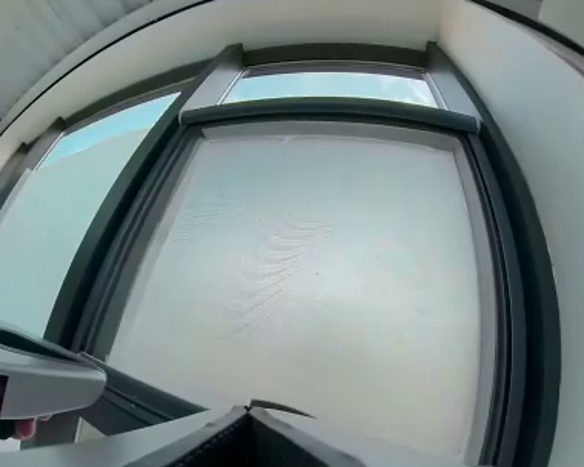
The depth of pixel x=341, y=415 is 30.3 cm.
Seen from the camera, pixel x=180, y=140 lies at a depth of 65.4 cm.
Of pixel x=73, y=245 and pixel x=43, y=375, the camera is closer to pixel x=43, y=375.
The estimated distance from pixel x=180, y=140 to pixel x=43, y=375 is 72.7 cm.
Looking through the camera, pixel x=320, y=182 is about 58.8 cm away.
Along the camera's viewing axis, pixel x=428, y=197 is 54.1 cm out.
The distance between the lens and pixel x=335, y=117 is 61.2 cm.
